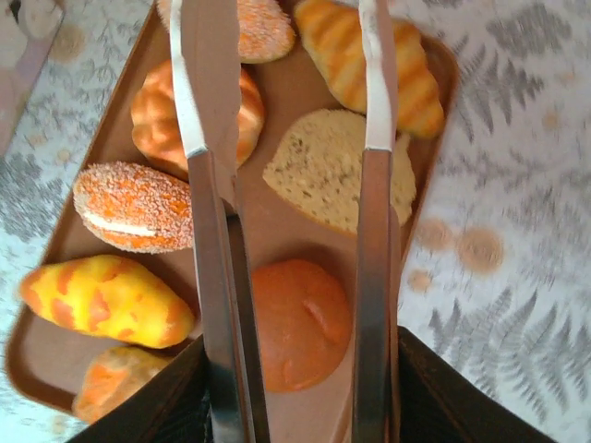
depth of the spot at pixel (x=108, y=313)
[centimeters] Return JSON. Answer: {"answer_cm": 24.8}
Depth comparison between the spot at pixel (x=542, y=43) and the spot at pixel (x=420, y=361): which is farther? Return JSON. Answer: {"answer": "spot at pixel (x=542, y=43)"}
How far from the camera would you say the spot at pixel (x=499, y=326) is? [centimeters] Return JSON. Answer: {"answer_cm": 28.6}
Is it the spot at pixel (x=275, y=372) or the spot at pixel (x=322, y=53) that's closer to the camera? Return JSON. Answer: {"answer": "spot at pixel (x=275, y=372)"}
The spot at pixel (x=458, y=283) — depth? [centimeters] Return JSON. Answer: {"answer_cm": 29.1}
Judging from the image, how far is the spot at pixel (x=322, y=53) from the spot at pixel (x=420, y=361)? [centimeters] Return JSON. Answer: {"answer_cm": 26.4}
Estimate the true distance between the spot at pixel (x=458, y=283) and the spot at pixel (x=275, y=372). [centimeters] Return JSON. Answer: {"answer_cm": 16.3}
